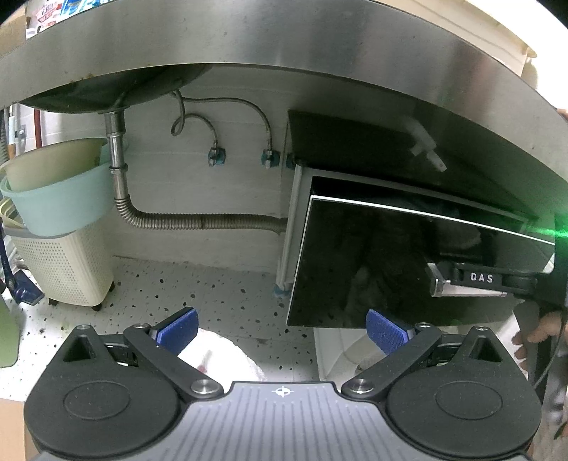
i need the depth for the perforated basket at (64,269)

54.5 centimeters

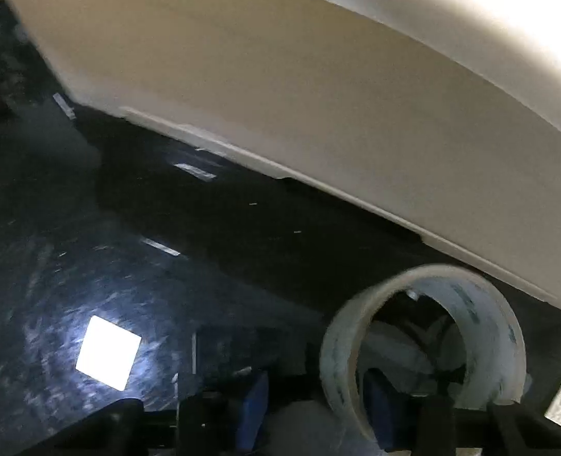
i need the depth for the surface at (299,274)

18.5 centimeters

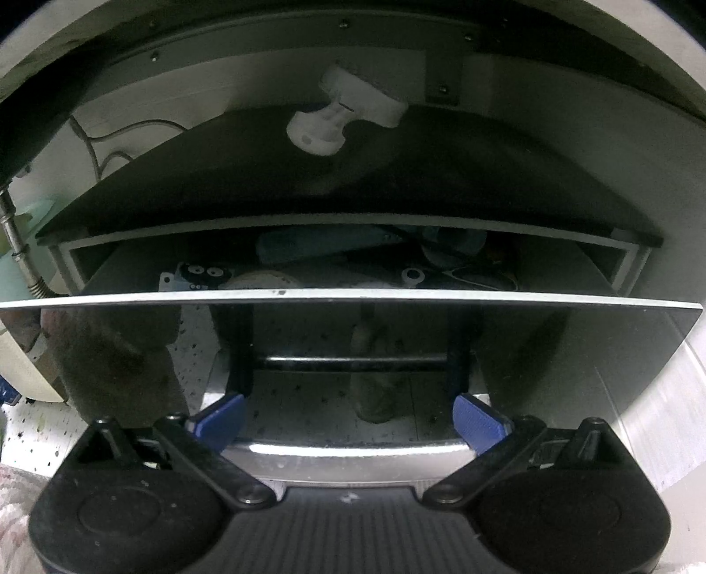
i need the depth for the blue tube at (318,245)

31.5 centimeters

